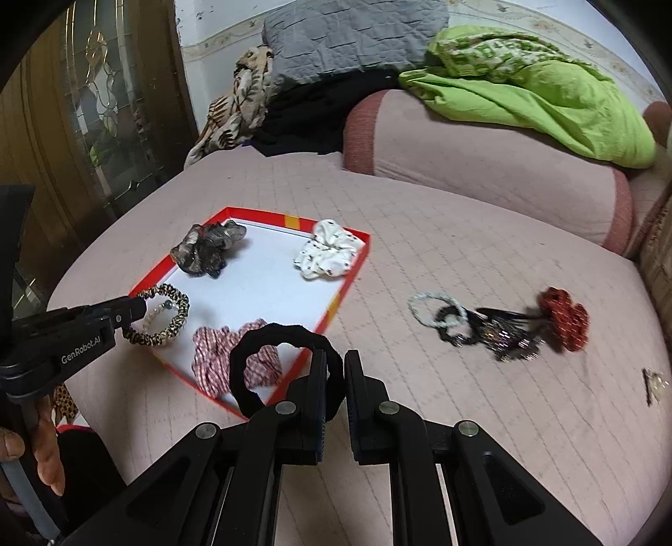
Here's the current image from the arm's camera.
the point at column 285, row 379 distance from viewpoint: 21 centimeters
the point at column 450, row 332 camera depth: 26 centimeters
closer: the point at column 236, row 266 or the point at column 507, row 207: the point at column 236, row 266
measured depth of the point at column 390, row 159: 53 centimeters
depth at the point at column 244, row 206: 47 centimeters
the point at column 145, row 237 depth: 45 centimeters
the point at column 145, row 237–the point at column 450, row 332 distance: 59 centimeters
